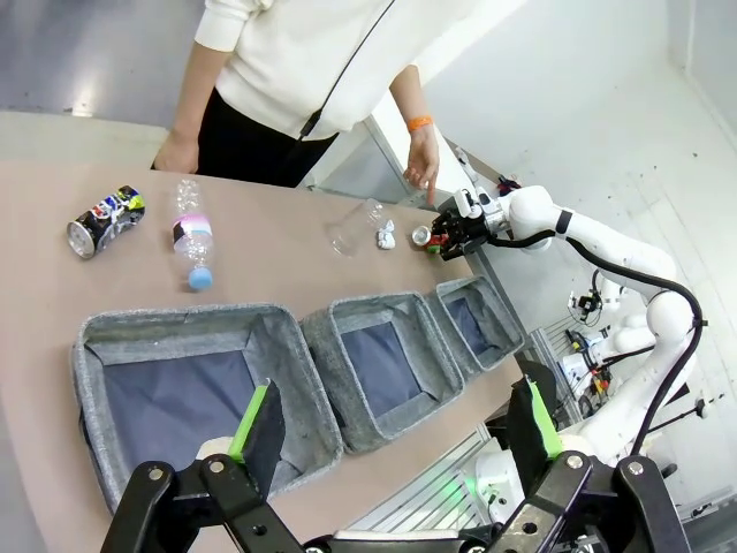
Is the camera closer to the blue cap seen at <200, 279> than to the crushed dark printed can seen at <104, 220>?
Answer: no
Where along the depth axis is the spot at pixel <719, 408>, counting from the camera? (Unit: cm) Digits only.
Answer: 239.7
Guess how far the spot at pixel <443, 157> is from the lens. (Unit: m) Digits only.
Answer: 1.697
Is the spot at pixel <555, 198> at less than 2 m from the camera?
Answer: no
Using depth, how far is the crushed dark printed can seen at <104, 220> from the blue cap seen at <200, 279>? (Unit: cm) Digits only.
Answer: 15.3
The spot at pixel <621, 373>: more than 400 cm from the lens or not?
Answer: no
